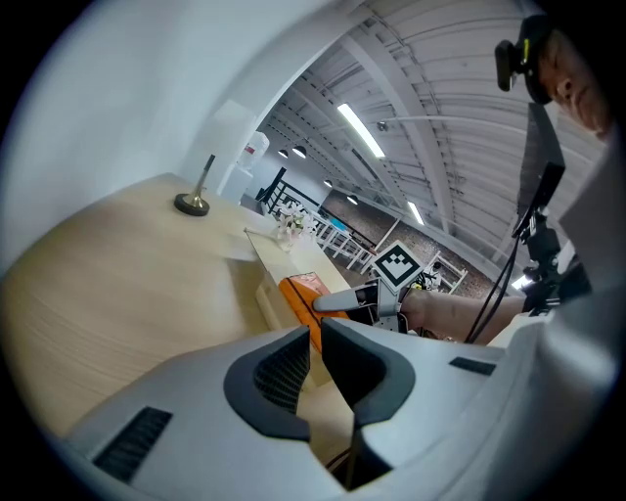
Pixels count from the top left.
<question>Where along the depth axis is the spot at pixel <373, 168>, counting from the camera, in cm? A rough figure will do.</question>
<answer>About 347 cm</answer>
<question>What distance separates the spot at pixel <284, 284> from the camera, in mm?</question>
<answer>About 264 mm</answer>
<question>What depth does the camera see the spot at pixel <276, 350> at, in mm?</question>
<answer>About 67 mm</answer>
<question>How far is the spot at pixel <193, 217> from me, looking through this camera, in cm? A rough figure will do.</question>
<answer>About 40 cm</answer>
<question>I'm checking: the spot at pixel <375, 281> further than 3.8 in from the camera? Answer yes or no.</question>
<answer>Yes</answer>
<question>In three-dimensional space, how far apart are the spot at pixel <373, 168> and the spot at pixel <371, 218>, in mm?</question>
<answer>About 1620 mm</answer>
